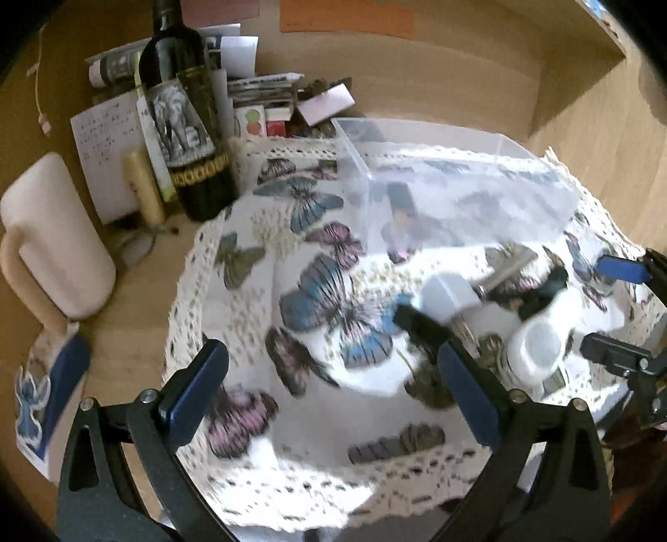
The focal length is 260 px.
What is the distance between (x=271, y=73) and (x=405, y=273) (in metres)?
0.344

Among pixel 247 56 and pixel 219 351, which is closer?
pixel 219 351

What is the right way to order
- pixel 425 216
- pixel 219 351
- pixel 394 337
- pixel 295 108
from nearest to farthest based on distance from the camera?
pixel 219 351
pixel 394 337
pixel 425 216
pixel 295 108

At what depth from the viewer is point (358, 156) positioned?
16.8cm

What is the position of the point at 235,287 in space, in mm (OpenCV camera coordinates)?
(-71, 13, 176)

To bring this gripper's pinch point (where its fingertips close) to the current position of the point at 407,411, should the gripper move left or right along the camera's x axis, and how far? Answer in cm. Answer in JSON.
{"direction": "right", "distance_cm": 4.0}

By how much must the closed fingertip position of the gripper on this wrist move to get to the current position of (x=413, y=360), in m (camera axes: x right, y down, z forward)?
(0.048, 0.020, 0.011)

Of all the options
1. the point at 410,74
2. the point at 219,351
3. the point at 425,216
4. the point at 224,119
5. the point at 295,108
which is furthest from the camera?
the point at 410,74

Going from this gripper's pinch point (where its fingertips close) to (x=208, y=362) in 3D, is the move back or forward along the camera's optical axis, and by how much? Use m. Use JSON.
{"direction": "back", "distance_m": 0.046}

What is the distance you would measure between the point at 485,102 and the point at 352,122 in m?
0.319

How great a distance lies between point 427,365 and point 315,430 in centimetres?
7.5

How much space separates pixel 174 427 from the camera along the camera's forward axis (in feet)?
0.180

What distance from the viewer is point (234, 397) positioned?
0.121 meters

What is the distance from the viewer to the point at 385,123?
0.258 m

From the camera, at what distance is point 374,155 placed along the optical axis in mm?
318

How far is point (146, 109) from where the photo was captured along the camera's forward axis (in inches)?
6.62

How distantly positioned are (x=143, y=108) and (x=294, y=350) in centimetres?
27.4

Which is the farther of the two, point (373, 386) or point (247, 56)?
point (247, 56)

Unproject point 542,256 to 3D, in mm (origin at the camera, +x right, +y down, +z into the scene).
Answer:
(220, -14, 204)

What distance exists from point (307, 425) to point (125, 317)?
7.05 inches

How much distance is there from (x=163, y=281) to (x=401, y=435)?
21.9cm

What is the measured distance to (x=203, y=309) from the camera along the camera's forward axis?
16.2 cm

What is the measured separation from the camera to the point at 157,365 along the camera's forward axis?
139 mm

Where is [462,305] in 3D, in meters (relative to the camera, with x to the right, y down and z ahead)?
(0.072, 0.020, 0.129)

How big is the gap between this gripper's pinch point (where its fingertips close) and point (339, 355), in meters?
0.021

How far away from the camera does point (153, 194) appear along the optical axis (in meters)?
0.228

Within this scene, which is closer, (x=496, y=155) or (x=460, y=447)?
(x=460, y=447)
